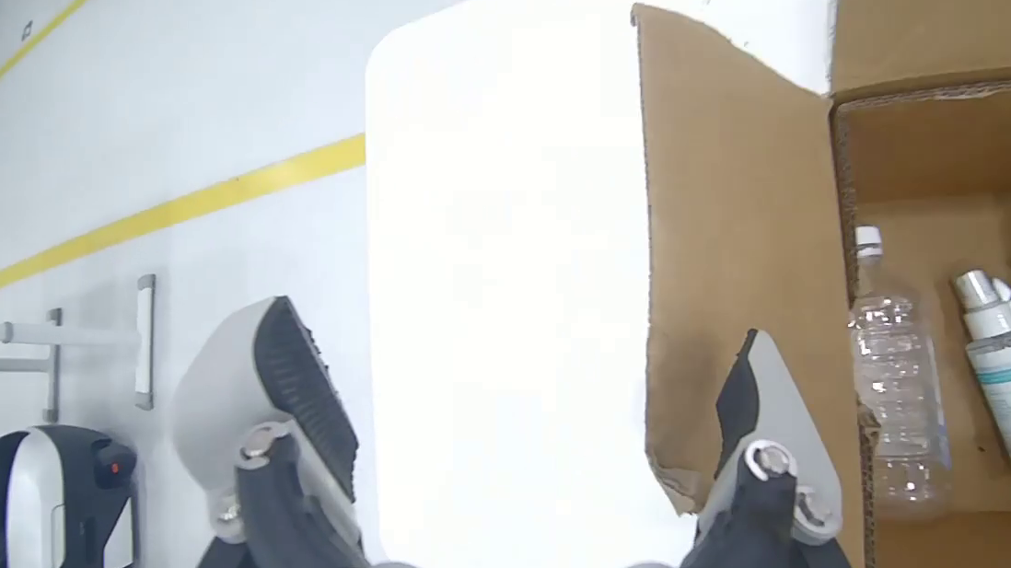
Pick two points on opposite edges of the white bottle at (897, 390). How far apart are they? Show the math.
Real span ≈ 19.1 cm
Opposite edges: (873, 227), (917, 518)
Span in pixels = √((917 - 873)² + (518 - 227)²) = 294 px
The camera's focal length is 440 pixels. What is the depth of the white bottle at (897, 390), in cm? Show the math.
Distance from the camera = focal length × real span / span in pixels = 440 × 19.1 / 294 = 28.6 cm
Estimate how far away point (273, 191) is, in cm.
134.0
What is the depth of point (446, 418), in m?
0.39
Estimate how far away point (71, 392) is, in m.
1.65
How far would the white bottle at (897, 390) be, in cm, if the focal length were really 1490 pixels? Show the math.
Distance from the camera = focal length × real span / span in pixels = 1490 × 19.1 / 294 = 96.8 cm
